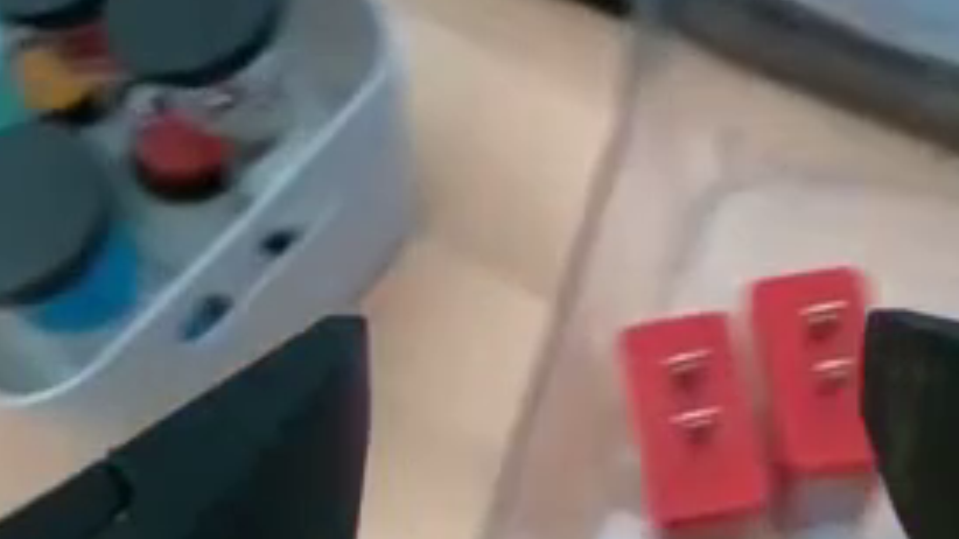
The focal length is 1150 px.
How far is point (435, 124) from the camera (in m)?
0.375
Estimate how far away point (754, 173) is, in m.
0.349
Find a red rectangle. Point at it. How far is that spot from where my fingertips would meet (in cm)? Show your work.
Where the fingertips would meet: pixel (638, 372), depth ~ 10.9 cm
Red rectangle: pixel (803, 306), depth ~ 26.1 cm
Forward = object depth - fingertip depth = 26.1 - 10.9 = 15.2 cm
Right of the fingertips ~ 5.2 cm
Down from the fingertips ~ 1.1 cm
Total distance = sqrt(forward**2 + right**2 + down**2) = sqrt(15.2**2 + 5.2**2 + 1.1**2) = 16.1 cm
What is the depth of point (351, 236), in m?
0.318
